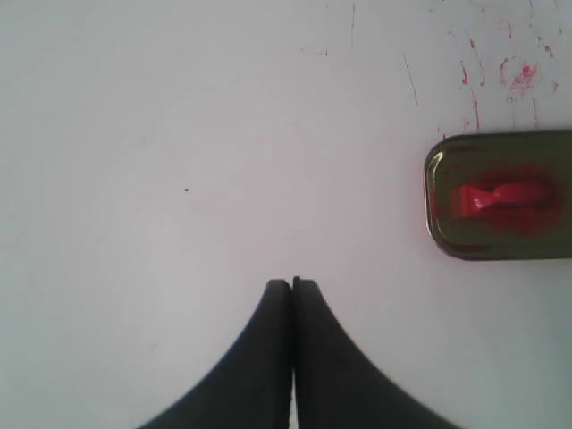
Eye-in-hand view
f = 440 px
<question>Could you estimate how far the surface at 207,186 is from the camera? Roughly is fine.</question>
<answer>13 inches or so.</answer>
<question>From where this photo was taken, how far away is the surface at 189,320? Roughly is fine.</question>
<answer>The camera is 12 inches from the surface at 189,320.</answer>
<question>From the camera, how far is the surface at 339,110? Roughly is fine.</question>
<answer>Its depth is about 13 inches.</answer>
